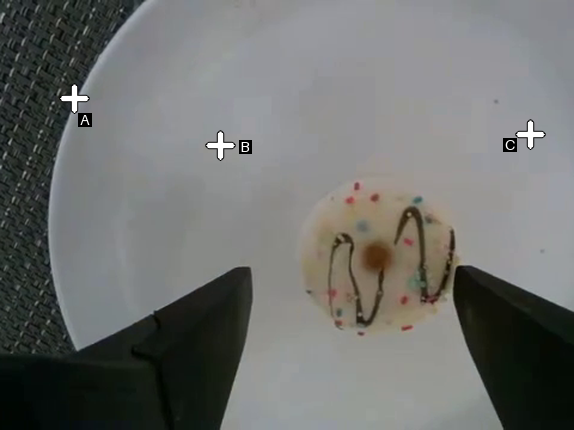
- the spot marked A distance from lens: 12 centimetres.
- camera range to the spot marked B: 12 centimetres.
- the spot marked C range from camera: 10 centimetres.
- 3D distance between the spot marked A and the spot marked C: 13 centimetres.
